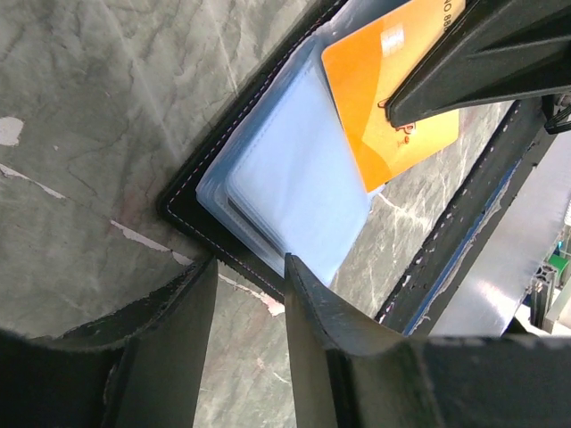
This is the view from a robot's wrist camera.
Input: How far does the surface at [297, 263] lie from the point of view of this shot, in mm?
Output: approx. 129 mm
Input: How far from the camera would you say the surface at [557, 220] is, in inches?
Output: approx. 25.4 in
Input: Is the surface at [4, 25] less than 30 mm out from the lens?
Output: no
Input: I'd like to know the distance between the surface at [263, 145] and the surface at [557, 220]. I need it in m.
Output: approx. 0.681 m
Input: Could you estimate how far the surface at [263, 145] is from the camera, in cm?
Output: approx. 13.1 cm
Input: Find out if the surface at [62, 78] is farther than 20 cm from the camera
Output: no
